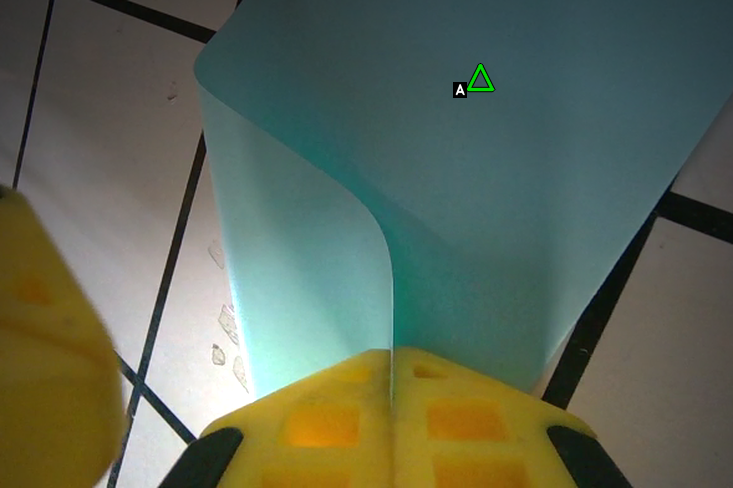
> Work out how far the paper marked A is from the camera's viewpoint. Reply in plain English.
It's 8.7 cm away.
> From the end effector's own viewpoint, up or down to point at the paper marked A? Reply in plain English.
Needs to go up.
